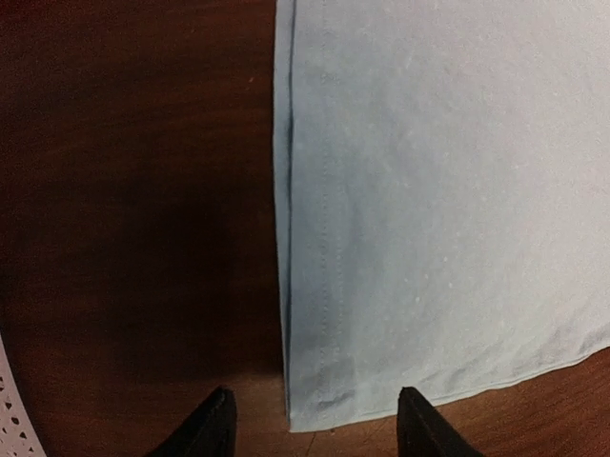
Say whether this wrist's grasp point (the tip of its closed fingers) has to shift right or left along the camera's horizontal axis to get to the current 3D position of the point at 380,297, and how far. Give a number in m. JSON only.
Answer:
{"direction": "right", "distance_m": 0.028}

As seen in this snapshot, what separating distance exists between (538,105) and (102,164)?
0.23 m

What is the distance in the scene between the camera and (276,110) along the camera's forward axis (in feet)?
0.41

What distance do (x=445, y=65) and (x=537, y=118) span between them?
6.3 cm

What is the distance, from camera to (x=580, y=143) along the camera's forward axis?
0.14m

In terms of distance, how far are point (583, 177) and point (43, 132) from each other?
0.30 m

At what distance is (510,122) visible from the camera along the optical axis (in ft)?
0.45

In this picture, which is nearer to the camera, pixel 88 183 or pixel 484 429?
pixel 88 183

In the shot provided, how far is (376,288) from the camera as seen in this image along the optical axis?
13.2cm

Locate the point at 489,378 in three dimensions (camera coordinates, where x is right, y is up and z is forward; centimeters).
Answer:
(9.4, -7.5, 14.2)

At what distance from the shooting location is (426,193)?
0.13m

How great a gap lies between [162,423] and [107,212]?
10.1cm

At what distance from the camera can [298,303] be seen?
129mm

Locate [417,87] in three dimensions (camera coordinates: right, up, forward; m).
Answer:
(0.048, 0.069, 0.131)

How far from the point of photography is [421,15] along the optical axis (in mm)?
130

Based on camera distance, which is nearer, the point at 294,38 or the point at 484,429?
the point at 294,38

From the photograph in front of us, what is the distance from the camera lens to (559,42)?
0.466ft

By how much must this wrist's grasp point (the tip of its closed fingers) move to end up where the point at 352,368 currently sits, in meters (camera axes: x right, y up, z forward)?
(0.016, -0.005, 0.040)

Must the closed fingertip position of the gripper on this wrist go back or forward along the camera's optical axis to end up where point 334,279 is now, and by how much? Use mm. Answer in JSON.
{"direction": "forward", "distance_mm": 37}

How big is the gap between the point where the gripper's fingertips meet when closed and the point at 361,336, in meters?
0.05

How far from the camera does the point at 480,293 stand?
0.14 metres

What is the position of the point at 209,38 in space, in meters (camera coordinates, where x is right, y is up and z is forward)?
(-0.047, 0.090, 0.120)

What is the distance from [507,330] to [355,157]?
11.8cm

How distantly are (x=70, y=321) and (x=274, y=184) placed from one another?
0.12m
